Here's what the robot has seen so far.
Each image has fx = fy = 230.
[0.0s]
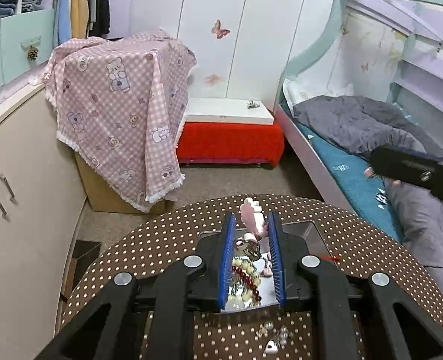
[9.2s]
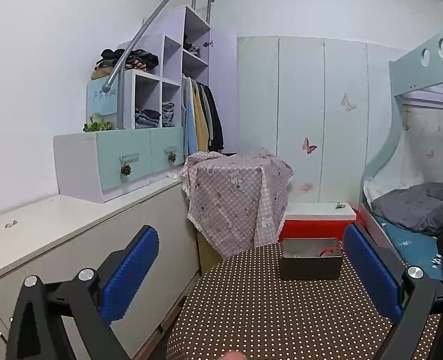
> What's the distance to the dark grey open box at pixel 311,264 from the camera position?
Roughly 46.1 cm
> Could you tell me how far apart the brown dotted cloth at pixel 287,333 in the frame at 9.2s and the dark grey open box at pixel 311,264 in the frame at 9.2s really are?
Roughly 17.8 cm
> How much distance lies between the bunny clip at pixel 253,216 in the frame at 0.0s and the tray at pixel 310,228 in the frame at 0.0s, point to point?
Roughly 17.9 cm
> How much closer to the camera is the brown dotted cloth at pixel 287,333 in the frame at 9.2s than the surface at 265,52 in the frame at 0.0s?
105.2 cm
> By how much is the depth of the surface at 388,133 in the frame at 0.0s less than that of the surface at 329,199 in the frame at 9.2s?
93.9 cm
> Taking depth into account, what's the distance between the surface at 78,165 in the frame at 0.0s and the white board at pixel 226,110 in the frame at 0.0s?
Roughly 93.7 cm
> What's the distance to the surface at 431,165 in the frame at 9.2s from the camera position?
Roughly 145.0 cm
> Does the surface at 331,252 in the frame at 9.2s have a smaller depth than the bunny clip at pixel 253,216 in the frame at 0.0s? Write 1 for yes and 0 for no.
0
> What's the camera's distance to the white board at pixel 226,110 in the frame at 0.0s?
Roughly 141.3 cm
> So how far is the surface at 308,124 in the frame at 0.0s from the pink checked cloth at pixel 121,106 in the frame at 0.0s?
Roughly 102.3 cm
